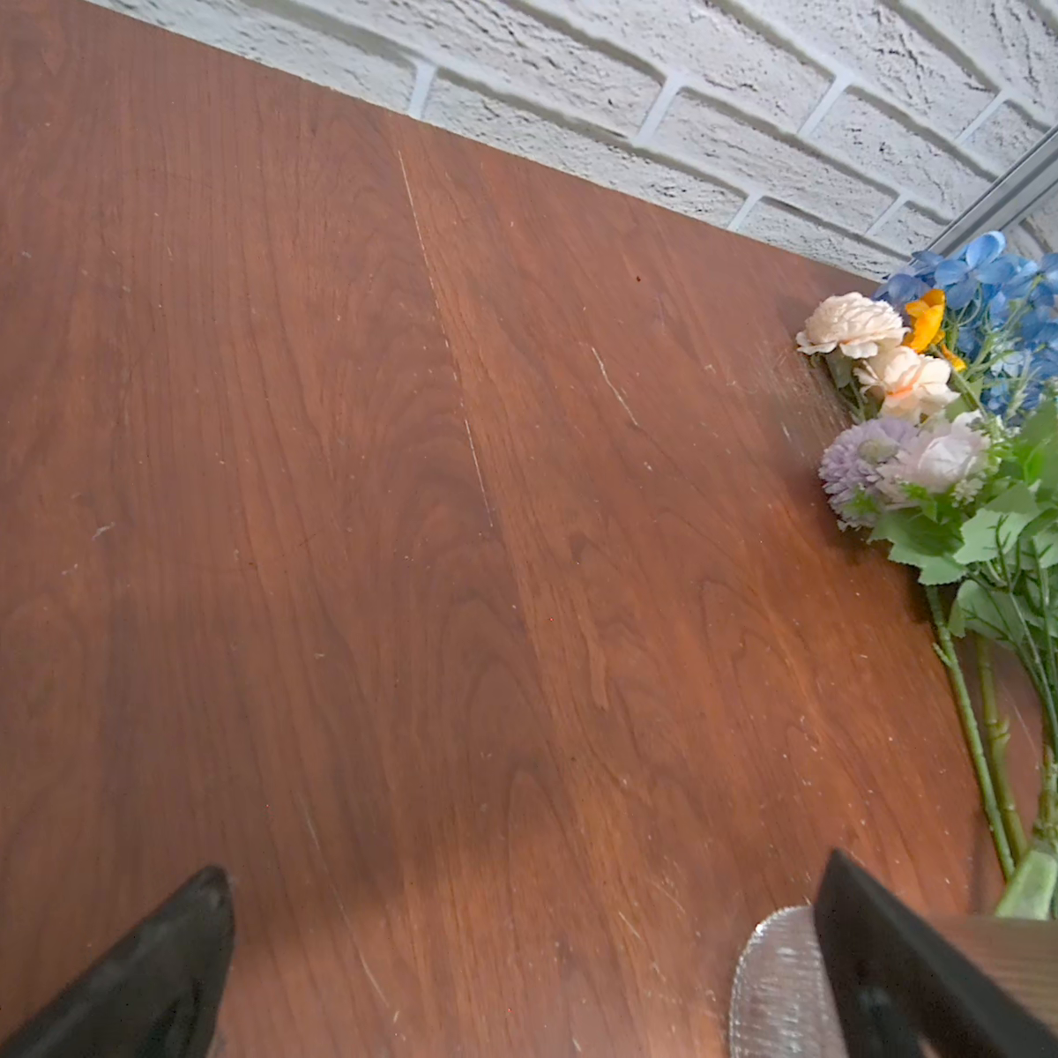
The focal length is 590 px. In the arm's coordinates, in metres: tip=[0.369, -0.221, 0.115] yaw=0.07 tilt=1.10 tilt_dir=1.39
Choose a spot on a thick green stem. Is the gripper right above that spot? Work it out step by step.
Thick green stem: at (987, 663)
Where the gripper would land: (375, 916)
Offset right in the picture ≈ 0.366 m
Offset up in the picture ≈ 0.134 m
Picture right, in the arm's axes = (cos(yaw), sin(yaw)) = (cos(0.07), sin(0.07)) = (0.998, 0.070)
Picture up, in the arm's axes = (-sin(yaw), cos(yaw)) = (-0.070, 0.998)
Move = offset right × picture right + offset up × picture up = 0.366 × (0.998, 0.070) + 0.134 × (-0.070, 0.998) = (0.356, 0.159) m
New position = tip + move = (0.369, -0.221) + (0.356, 0.159) = (0.725, -0.062) m
Length of the move = √(0.356² + 0.159²) = 0.390 m
Lined up (within 0.02 m)? 0.390 ≥ 0.02, so no
